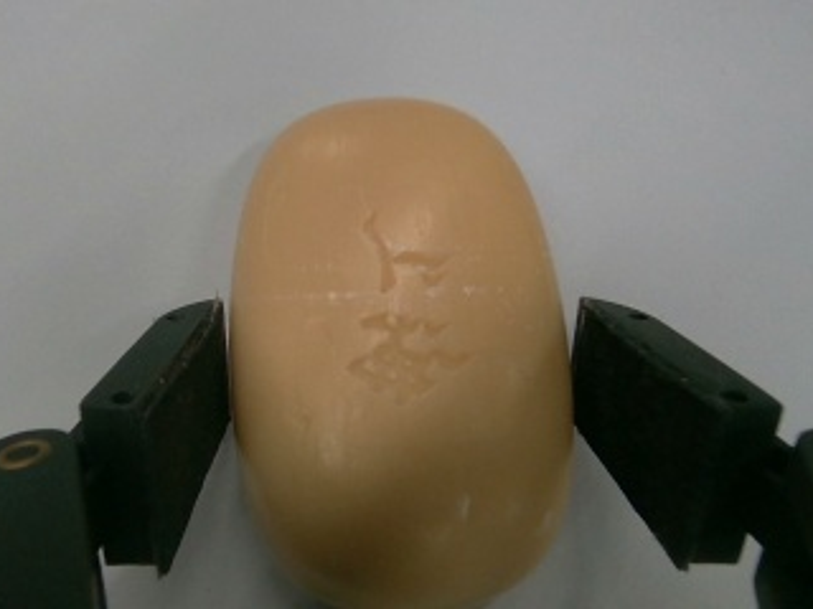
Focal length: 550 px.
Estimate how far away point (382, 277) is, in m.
0.08
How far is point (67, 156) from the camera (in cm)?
12.5
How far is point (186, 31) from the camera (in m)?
0.14
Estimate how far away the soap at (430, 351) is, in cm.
8.1
